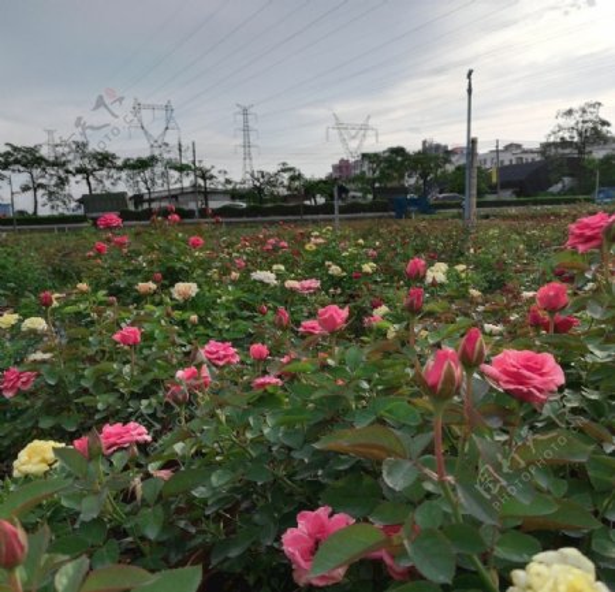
| width of the pink flower cluster at [310, 542] in scene | 8 centimeters |
| camera depth of the pink rose at [525, 375] | 92 centimeters |
| dist the pink rose at [525, 375] to the pink flower cluster at [310, 542] | 27 centimeters |
| the pink flower cluster at [310, 542] range from camera | 92 centimeters |
